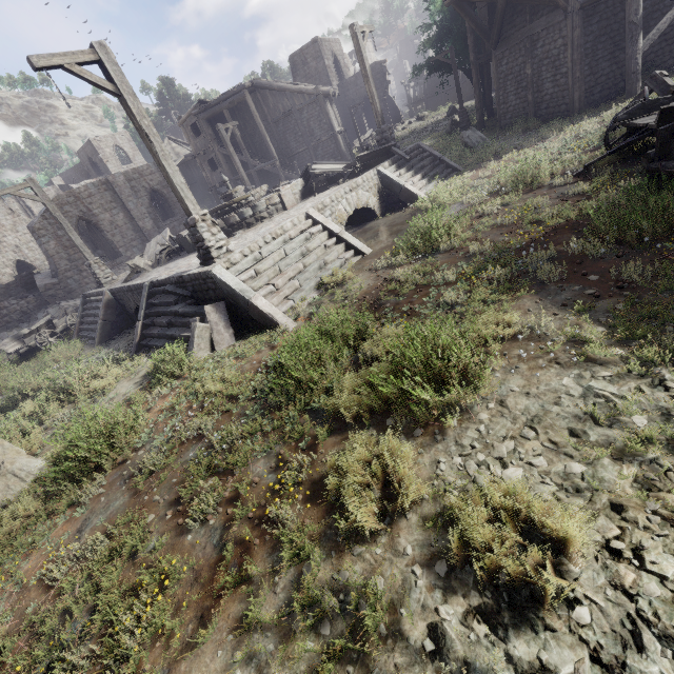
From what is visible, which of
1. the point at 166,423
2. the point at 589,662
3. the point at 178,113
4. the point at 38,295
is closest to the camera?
the point at 589,662

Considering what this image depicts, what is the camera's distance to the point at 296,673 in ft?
7.74

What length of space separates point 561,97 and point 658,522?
64.6 feet

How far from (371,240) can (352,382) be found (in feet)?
23.6

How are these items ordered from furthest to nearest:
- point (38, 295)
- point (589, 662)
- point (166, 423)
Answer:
1. point (38, 295)
2. point (166, 423)
3. point (589, 662)

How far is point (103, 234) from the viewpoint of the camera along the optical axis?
2855 cm

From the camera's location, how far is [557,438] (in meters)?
3.05

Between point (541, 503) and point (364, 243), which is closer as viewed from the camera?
point (541, 503)

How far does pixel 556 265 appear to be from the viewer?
5.34 metres

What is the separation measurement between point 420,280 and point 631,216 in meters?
3.27

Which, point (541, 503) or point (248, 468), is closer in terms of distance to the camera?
point (541, 503)

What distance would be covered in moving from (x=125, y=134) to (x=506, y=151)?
58171 millimetres

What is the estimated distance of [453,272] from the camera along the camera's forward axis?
21.3 feet

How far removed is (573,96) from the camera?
14844 millimetres

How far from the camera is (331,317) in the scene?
6.68 m

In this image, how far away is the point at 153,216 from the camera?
3122cm

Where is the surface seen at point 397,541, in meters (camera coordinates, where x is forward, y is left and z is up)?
(2.83, -0.51, -1.72)

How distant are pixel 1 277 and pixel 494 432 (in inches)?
2066

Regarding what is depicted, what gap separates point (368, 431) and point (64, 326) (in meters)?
19.4

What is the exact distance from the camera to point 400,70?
235ft

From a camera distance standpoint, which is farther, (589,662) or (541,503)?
(541,503)

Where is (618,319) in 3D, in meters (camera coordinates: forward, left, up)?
(3.90, -3.26, 0.20)

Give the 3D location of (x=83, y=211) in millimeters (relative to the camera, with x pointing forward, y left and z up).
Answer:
(27344, 20551, 10211)
